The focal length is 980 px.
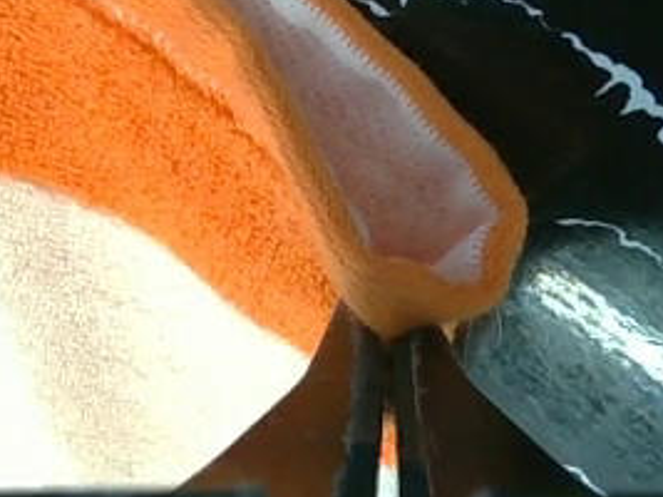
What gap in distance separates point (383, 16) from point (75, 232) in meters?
0.07

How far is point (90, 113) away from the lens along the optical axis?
16.0cm

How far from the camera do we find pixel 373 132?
141mm

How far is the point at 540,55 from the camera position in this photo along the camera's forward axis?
0.13 meters

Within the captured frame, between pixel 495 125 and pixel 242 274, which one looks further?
pixel 242 274

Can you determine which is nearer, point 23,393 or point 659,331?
point 659,331

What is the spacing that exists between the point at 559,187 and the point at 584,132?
1.0 cm

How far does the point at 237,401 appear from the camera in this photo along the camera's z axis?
18.8cm

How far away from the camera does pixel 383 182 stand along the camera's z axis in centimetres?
14.3

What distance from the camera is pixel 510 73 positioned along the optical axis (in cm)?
13.0

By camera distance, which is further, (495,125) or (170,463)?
(170,463)

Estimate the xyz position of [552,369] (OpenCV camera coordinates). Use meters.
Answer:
(0.036, 0.020, 0.158)

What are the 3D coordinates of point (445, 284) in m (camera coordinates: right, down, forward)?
(0.016, 0.005, 0.136)

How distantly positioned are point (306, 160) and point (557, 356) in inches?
2.08

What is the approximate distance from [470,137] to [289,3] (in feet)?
0.10

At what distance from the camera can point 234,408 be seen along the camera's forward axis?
0.620ft

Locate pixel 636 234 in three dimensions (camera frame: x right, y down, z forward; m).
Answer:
(0.043, -0.002, 0.134)

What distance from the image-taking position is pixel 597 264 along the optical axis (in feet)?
0.46

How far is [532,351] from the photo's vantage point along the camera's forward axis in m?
0.16

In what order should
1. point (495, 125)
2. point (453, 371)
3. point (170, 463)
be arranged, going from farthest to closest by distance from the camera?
point (170, 463)
point (495, 125)
point (453, 371)

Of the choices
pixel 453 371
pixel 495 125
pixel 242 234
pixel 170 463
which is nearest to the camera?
pixel 453 371

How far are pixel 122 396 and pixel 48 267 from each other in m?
0.03

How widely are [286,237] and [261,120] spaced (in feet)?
0.07
